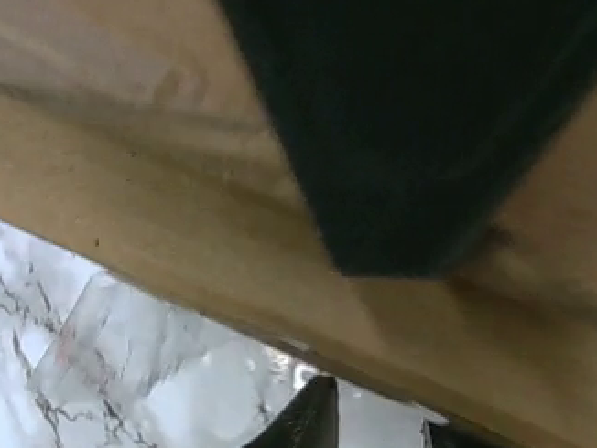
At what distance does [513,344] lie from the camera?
10.4cm

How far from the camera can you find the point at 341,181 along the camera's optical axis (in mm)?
61

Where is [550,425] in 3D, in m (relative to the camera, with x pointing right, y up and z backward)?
(0.039, -0.031, -0.104)

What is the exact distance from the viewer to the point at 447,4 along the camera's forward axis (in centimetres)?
4.6

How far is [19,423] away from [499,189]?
0.733 ft

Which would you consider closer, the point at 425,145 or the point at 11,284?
the point at 425,145

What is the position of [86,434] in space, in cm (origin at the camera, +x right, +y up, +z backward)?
(-6.6, -6.7, -23.2)

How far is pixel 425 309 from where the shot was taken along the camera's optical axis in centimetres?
10.8

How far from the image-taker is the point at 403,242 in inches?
2.46

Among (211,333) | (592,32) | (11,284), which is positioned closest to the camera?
(592,32)

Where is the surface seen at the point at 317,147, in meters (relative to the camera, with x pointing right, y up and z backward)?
(0.002, 0.006, -0.060)

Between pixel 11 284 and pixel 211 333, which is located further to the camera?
pixel 11 284

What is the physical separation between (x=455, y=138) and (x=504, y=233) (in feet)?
0.164

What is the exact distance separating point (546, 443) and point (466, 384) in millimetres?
16

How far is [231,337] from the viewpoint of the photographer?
8.81 inches

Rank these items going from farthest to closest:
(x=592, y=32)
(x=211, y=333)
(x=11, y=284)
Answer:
(x=11, y=284), (x=211, y=333), (x=592, y=32)

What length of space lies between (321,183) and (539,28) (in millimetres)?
24

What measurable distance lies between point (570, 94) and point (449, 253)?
2.0 cm

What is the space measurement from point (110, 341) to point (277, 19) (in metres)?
0.198

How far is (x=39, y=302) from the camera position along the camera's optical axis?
0.808 ft

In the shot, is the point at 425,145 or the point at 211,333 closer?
the point at 425,145

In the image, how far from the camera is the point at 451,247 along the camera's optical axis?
0.061m

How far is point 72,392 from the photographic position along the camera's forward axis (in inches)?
9.32
